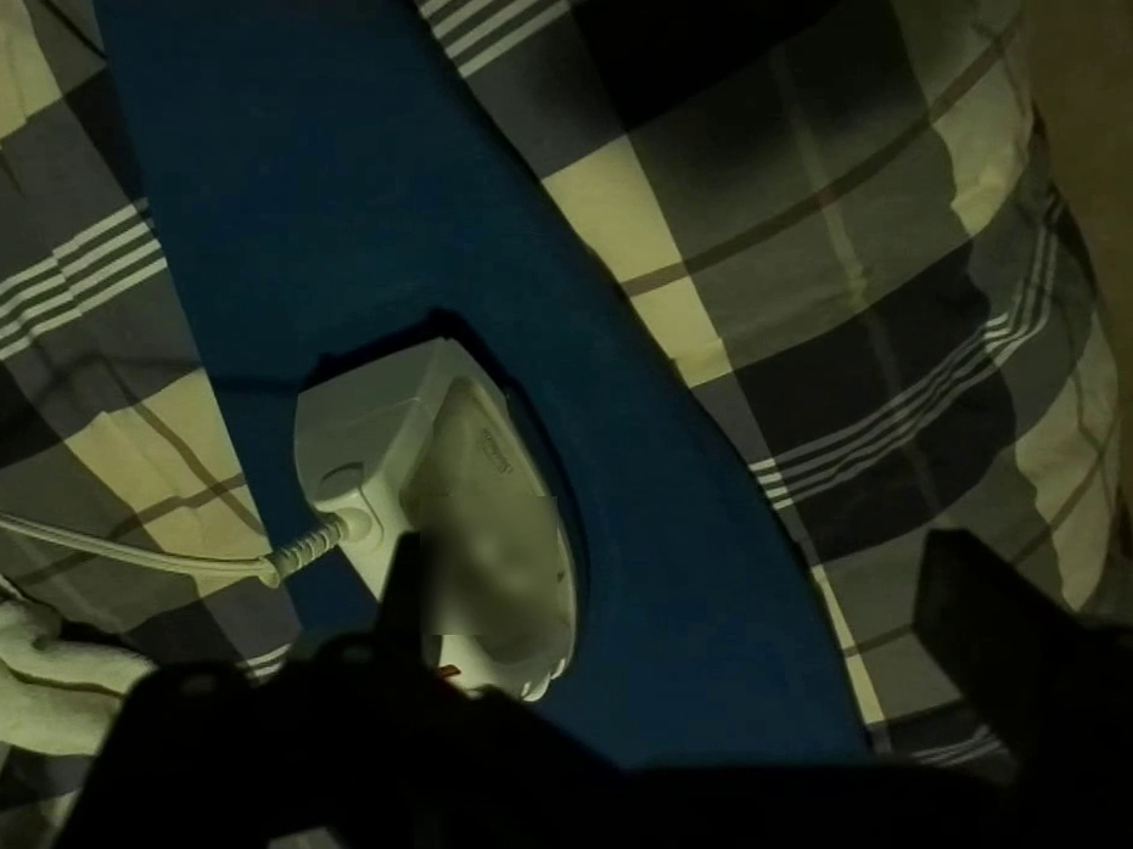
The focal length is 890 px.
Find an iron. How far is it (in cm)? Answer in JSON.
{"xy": [371, 421], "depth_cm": 41.6}
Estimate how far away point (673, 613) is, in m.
0.564
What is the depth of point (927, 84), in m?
0.462
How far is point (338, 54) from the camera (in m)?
0.417
